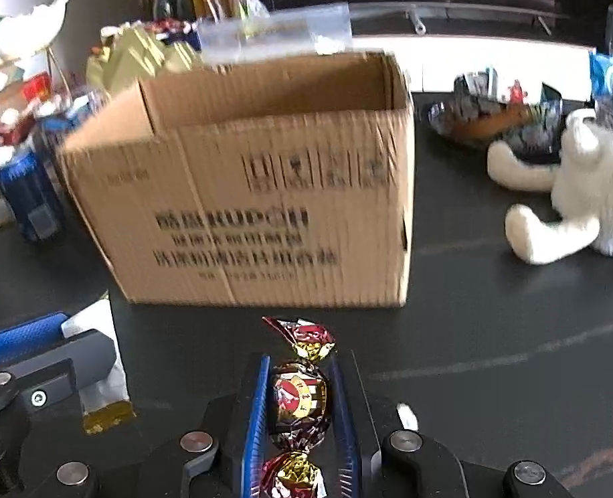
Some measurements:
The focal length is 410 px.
Of pixel (370, 134) and pixel (489, 59), the more distant from the viewpoint is pixel (489, 59).
Of pixel (365, 440) and pixel (206, 61), the more distant from the viewpoint is pixel (206, 61).
Of pixel (324, 98) and pixel (496, 41), the more distant from the viewpoint is pixel (496, 41).
From the viewpoint of this photo, pixel (218, 91) is 35 centimetres away.
Pixel (489, 59) and pixel (218, 91) are 122 centimetres apart.
